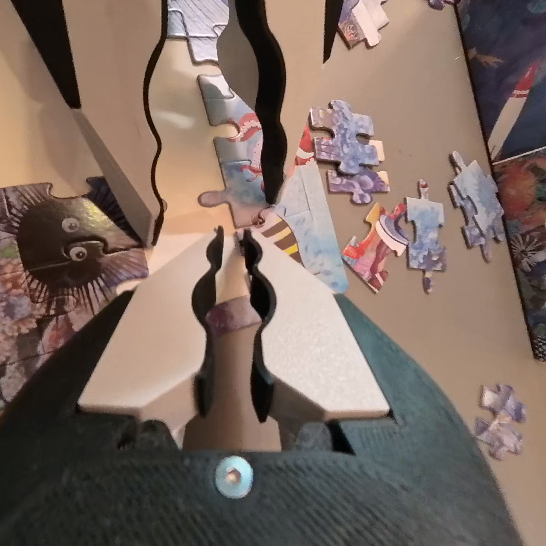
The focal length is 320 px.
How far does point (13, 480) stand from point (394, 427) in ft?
0.22

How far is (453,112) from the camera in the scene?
0.815ft

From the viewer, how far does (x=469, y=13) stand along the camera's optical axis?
0.827 ft

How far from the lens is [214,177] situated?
0.16 metres

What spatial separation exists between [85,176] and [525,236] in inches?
11.57

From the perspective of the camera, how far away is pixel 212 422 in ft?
0.48

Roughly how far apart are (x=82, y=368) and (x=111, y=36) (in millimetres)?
84

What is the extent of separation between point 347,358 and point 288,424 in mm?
21

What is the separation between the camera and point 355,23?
0.679ft

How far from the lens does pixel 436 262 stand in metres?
0.23

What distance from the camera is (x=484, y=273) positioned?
0.814ft

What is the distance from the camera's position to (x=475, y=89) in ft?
0.85

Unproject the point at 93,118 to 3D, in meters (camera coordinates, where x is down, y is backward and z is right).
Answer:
(-0.046, -0.085, -0.053)

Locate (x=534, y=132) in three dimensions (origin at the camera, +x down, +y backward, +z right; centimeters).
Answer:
(-10.0, -24.0, 17.8)

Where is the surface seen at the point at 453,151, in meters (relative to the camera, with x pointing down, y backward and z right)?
(-0.090, -0.245, 0.129)

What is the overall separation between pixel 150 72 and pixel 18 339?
0.11m

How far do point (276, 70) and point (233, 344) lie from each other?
0.389ft

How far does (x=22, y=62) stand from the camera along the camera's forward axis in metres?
0.12
